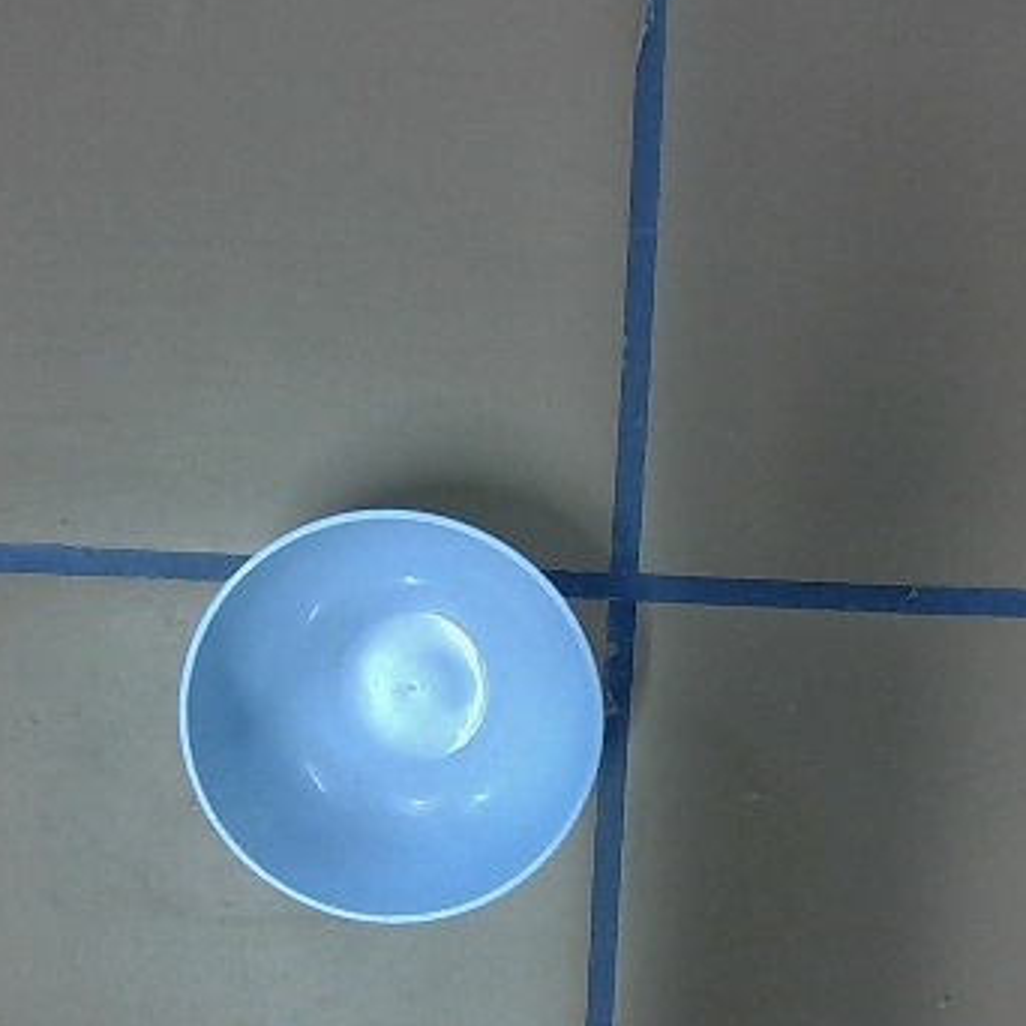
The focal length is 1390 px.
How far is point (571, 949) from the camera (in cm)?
51.3
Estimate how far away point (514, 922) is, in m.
0.512
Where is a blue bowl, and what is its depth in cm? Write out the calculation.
Position in the image: (391, 685)
Endpoints: (181, 717), (601, 717)
Size in the image = 601 - 181 = 420 px
Actual size ~ 13.4 cm
Distance = focal length * actual size / size in the image = 1390 * 13.4 / 420 = 44.3 cm
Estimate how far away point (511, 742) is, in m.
0.480
